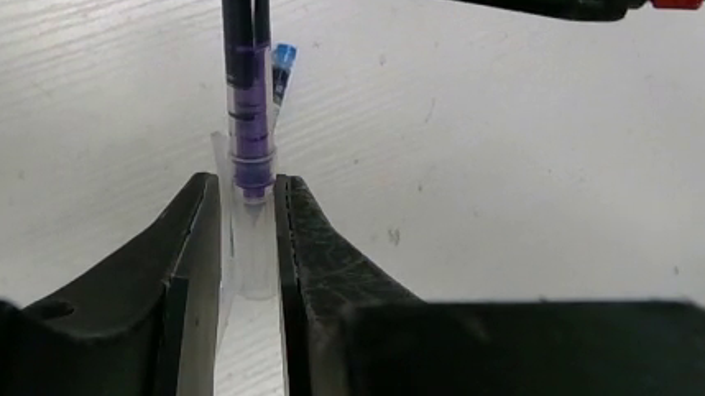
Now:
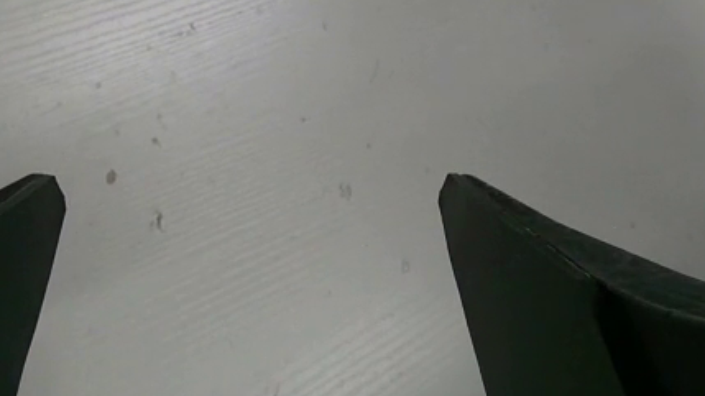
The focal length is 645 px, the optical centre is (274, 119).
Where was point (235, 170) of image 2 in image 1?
hidden
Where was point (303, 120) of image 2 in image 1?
[355, 162]
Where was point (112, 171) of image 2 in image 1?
hidden
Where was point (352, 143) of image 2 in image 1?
[404, 186]
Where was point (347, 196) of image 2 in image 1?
[396, 241]
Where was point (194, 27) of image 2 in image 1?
hidden
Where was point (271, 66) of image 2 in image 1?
[327, 104]
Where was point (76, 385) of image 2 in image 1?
out of view
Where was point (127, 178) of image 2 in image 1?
hidden
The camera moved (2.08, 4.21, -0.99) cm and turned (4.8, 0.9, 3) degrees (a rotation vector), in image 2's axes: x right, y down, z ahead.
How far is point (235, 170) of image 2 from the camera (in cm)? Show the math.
Same point in image 1: hidden, so can't triangulate
Depth by eye: about 28.9 cm
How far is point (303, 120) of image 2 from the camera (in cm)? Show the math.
Same point in image 1: (355, 162)
Lens distortion: small
With the camera's turn undone = (355, 162) rotated by (-4.8, -0.9, -3) degrees = (349, 212)
Shift in y = 212 - 120 = 92 px
Pixels from centre = 212 - 119 = 93 px
Depth = (focal length * move down - pixels from centre * move ahead) / shift = (645 * 4.21 - 93 * (-0.99)) / 92 = (2715.45 - (-92.07)) / 92 = 2807.52 / 92 = 30.5 cm
